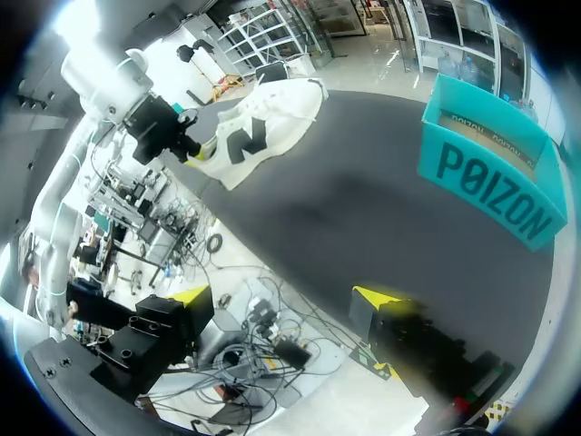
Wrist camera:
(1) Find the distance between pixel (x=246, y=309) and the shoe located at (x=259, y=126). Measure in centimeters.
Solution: 114.8
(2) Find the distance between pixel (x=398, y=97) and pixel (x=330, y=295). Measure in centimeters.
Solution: 68.6
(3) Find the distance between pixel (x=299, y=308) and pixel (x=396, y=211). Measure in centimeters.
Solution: 86.1
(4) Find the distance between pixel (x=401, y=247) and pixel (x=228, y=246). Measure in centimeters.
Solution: 147.2
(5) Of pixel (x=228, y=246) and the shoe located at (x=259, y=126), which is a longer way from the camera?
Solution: pixel (x=228, y=246)
